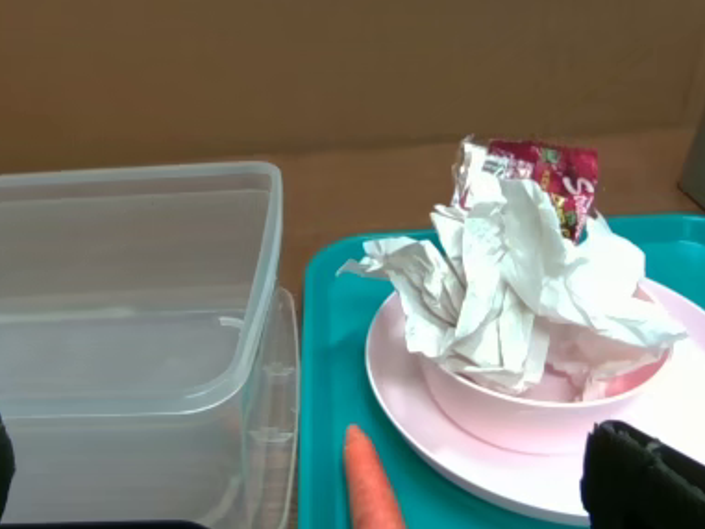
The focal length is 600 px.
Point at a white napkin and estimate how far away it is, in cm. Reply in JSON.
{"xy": [522, 302], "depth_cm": 25.6}
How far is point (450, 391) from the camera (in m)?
0.262
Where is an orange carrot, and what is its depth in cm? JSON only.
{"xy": [378, 524], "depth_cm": 23.4}
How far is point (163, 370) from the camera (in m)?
0.348
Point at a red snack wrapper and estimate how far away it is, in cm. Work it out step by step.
Location: (559, 165)
Edges: (459, 161), (593, 197)
Size in pixels = √((593 − 459)² + (197 − 161)²) = 139 px
Actual size ≈ 7.1 cm
Distance from the camera = focal length × actual size ÷ size in pixels = 600 × 7.1 ÷ 139 = 30.6 cm
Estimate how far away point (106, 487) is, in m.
0.247
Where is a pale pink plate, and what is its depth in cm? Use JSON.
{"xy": [698, 411], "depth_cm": 27.8}
